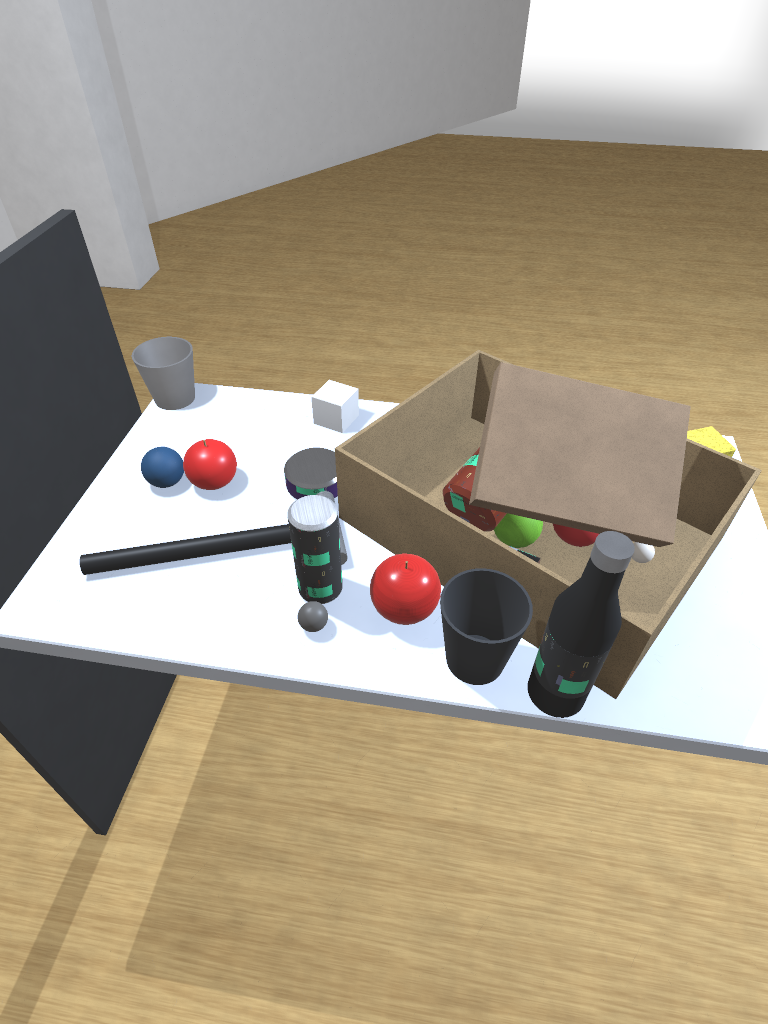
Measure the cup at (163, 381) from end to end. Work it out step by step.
Real span: about 11.6 cm
Opposite edges: (161, 337), (165, 409)
Span in pixels = sqrt((165 - 161)^2 + (409 - 337)^2) = 72 px
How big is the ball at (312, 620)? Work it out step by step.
Real span: about 3.3 cm
Opposite edges: (312, 601), (312, 631)
Span in pixels = 631 - 601 = 30 px
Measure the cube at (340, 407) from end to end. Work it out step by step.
Real span: about 8.0 cm
Opposite edges: (311, 398), (358, 413)
Span in pixels = sqrt((358 - 311)^2 + (413 - 398)^2) = 49 px
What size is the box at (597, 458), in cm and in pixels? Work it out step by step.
Real span: about 22.1 cm
Opposite edges: (483, 433), (681, 477)
Span in pixels = sqrt((681 - 483)^2 + (477 - 433)^2) = 203 px
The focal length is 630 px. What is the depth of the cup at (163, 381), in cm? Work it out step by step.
Distance = focal length * real span / span in pixels = 630 * 11.6 / 72 = 101.5 cm
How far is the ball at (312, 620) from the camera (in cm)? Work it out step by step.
Distance = focal length * real span / span in pixels = 630 * 3.3 / 30 = 69.3 cm
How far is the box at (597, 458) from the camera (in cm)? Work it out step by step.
Distance = focal length * real span / span in pixels = 630 * 22.1 / 203 = 68.6 cm
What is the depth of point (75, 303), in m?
0.916
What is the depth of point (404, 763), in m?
1.295
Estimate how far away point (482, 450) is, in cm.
68.1
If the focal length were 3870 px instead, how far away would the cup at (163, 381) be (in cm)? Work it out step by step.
Distance = focal length * real span / span in pixels = 3870 * 11.6 / 72 = 623.5 cm
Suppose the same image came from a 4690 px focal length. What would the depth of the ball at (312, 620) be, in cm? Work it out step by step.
Distance = focal length * real span / span in pixels = 4690 * 3.3 / 30 = 515.9 cm
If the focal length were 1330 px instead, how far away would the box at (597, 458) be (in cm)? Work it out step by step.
Distance = focal length * real span / span in pixels = 1330 * 22.1 / 203 = 144.8 cm
